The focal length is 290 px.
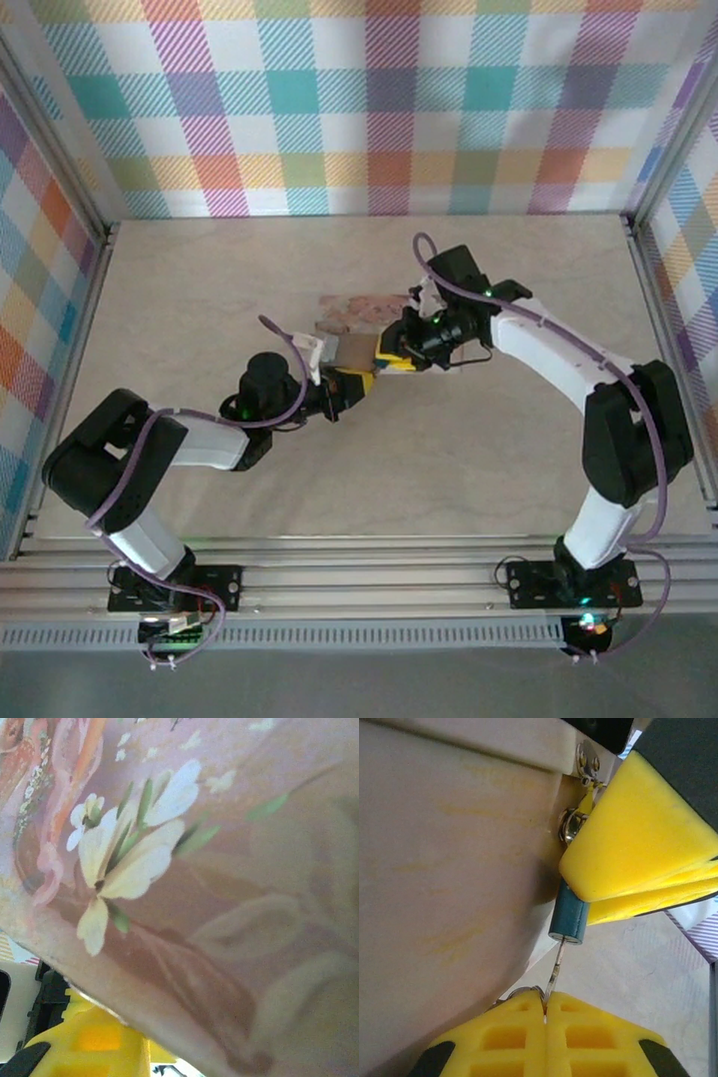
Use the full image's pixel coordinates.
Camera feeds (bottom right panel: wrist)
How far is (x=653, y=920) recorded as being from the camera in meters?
0.53

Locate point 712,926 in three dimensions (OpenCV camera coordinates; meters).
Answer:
(0.378, 0.064, 0.627)

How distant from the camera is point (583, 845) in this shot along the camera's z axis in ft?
0.26

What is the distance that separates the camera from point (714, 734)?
7.0 cm

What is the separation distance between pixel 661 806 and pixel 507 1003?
66 millimetres

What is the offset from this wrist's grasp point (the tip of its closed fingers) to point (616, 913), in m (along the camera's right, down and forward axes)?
(0.023, -0.030, 0.003)

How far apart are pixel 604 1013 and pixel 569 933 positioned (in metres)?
0.02

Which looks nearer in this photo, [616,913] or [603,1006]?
[616,913]

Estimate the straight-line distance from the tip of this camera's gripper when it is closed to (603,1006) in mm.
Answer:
226

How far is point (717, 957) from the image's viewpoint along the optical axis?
0.64 metres

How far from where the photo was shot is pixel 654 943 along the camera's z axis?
0.47m

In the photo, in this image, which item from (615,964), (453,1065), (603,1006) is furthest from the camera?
(615,964)

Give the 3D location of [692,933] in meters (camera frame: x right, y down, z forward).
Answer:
(0.346, 0.082, 0.651)

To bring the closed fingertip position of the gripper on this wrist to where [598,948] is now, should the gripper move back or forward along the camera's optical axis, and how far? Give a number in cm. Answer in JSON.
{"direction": "forward", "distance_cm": 26.6}

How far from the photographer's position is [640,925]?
479 millimetres

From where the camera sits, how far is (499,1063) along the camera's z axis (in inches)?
2.29

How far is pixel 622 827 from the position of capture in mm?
75

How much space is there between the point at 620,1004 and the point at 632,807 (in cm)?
28.6

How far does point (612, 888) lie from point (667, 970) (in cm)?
42.3

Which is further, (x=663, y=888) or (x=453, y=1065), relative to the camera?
(x=663, y=888)

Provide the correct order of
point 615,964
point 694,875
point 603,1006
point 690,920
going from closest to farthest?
1. point 694,875
2. point 603,1006
3. point 615,964
4. point 690,920

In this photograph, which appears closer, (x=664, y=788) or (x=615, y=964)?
(x=664, y=788)

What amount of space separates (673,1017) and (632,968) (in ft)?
0.26

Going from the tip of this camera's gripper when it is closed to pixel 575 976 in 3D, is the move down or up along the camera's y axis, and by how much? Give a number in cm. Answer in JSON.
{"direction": "down", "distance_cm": 4.5}

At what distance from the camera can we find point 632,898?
0.297 feet

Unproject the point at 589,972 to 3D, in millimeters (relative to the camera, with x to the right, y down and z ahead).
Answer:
(55, 81, 316)
